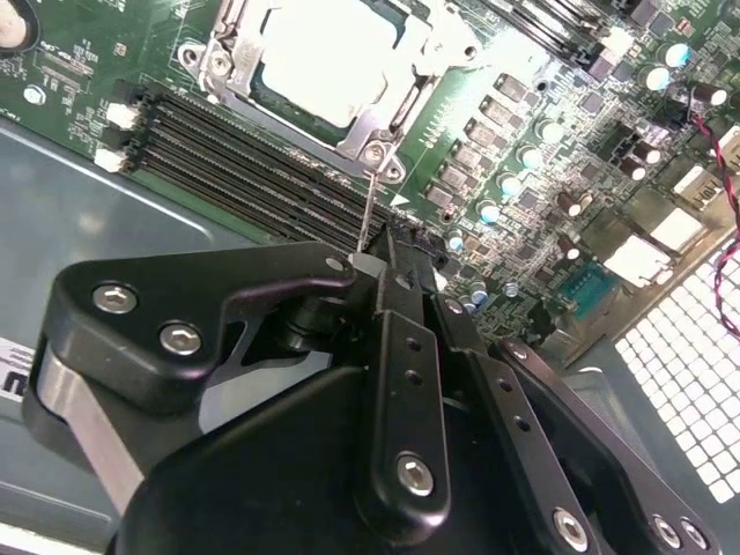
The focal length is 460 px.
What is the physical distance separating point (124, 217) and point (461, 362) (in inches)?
6.71

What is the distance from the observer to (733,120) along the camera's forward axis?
0.571ft

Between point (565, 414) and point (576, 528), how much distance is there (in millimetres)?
38

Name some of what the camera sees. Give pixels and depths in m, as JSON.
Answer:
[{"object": "cpu cover", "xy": [372, 126], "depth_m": 0.185}, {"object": "thin locking lever", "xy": [369, 208], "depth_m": 0.206}]

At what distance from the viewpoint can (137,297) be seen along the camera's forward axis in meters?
0.07

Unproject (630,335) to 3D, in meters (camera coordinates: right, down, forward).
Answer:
(0.112, 0.026, 0.194)

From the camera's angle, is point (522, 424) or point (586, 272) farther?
point (586, 272)

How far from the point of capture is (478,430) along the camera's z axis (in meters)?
0.09

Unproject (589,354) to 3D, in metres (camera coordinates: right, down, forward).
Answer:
(0.102, 0.036, 0.210)

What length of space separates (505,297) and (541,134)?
0.08 metres

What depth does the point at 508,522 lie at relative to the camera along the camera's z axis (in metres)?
0.07

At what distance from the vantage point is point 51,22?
174 mm

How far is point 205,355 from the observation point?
0.07 m

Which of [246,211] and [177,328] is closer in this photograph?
[177,328]

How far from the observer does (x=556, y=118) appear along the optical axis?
18.7 centimetres

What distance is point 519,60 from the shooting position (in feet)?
0.58

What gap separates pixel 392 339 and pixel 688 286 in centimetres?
15.1

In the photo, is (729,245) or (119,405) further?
(729,245)
